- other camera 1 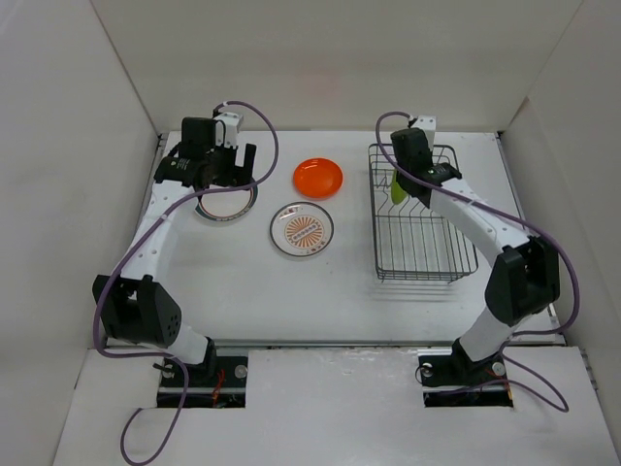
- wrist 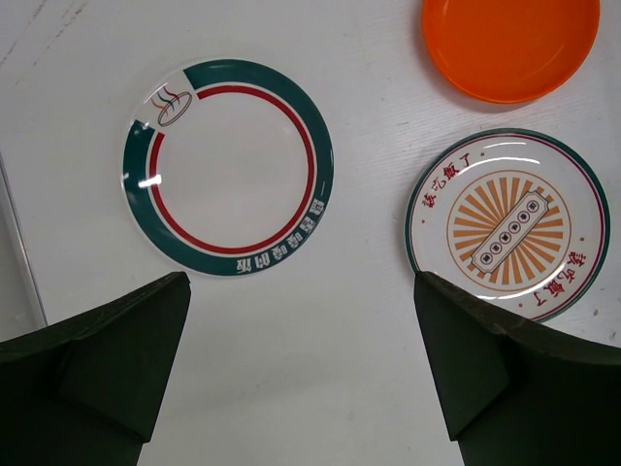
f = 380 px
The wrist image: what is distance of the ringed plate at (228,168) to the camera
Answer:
Around 0.361 m.
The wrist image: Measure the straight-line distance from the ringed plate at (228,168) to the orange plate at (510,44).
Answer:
Around 0.282 m.
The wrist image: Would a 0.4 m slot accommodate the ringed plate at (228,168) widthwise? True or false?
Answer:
True.
